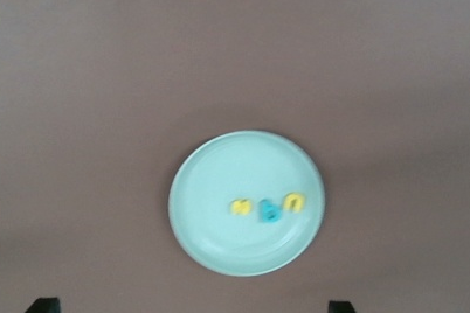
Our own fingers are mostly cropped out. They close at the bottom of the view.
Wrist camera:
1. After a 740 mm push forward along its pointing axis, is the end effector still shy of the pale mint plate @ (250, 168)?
No.
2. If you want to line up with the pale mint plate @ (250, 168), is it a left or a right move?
Right.
